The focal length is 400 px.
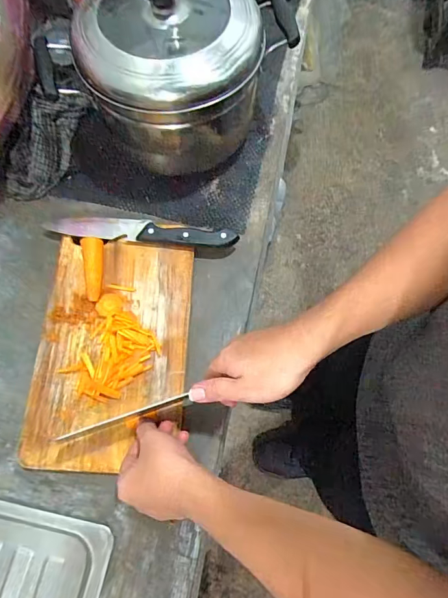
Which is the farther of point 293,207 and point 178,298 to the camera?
point 293,207

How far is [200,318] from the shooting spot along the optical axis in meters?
0.531

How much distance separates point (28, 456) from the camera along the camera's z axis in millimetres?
448

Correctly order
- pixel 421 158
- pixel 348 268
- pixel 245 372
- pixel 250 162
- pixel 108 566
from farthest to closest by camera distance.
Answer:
pixel 421 158
pixel 348 268
pixel 250 162
pixel 108 566
pixel 245 372

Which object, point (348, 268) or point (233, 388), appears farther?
point (348, 268)

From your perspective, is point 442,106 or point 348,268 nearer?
point 348,268

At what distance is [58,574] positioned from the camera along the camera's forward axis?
42.1 cm

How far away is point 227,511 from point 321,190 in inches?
55.14

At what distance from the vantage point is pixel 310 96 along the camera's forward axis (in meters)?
1.640

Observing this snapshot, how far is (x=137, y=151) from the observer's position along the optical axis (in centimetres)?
58.2

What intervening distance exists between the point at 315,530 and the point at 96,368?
29.6 centimetres

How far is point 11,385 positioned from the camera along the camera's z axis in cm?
49.0

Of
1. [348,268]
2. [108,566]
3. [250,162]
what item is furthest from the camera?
[348,268]

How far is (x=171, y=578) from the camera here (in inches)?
16.54

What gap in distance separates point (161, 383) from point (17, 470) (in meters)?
0.189

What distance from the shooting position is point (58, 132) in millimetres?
585

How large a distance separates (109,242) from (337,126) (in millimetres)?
1405

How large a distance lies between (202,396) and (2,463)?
0.858ft

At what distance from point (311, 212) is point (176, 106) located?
3.706 feet

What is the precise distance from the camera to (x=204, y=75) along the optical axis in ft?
1.460

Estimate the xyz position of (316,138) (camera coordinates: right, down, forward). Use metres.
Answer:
(0.373, -0.644, 1.598)

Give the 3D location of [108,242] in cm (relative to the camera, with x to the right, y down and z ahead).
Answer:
(-15.6, -7.6, 53.3)

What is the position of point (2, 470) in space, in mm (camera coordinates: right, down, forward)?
(-252, 195, 453)
